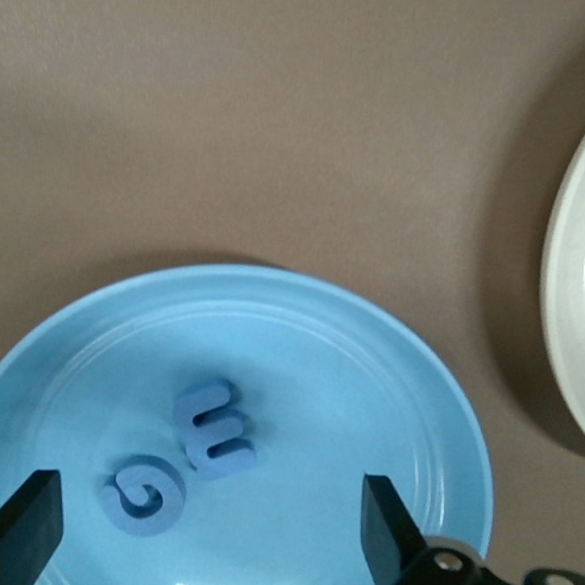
How far ahead of the fingertips, along the approach axis, is the blue plate at [344, 395]? Report lengths in centimetres. Roughly is fine. Around 3 cm
how far should the hand go to the side and up or down to be in front of the blue plate at [344, 395]
Report lengths in centimetres. Roughly is fine. Right: 5 cm and up: 3 cm
